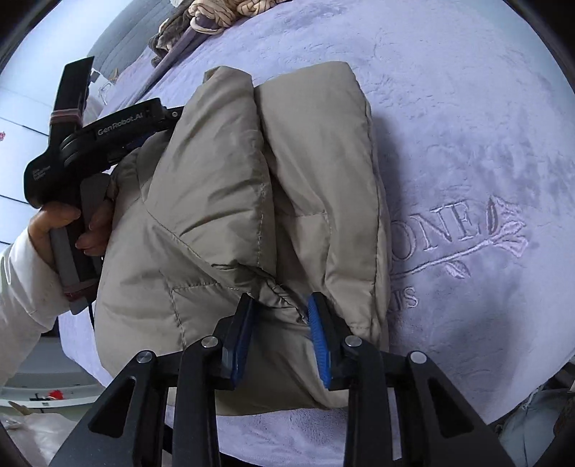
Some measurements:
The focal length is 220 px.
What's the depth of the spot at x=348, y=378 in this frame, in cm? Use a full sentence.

The z-distance from the camera to the spot at x=348, y=378 is 7.2 centimeters.

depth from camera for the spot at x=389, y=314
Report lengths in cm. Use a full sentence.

From the viewpoint of this photo, the spot at x=389, y=314 is 15.5 centimeters away.

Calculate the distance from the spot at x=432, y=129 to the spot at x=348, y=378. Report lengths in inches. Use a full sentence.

In the real scene, the spot at x=432, y=129 and the spot at x=348, y=378 are separated by 8.3 inches, point to point.

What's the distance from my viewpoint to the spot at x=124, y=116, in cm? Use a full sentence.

The distance between the lens and the spot at x=124, y=116 is 12.4 centimeters.

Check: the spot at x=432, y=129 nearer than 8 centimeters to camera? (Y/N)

N

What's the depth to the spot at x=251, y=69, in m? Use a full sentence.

The camera sees the spot at x=251, y=69 at a depth of 0.276 meters.

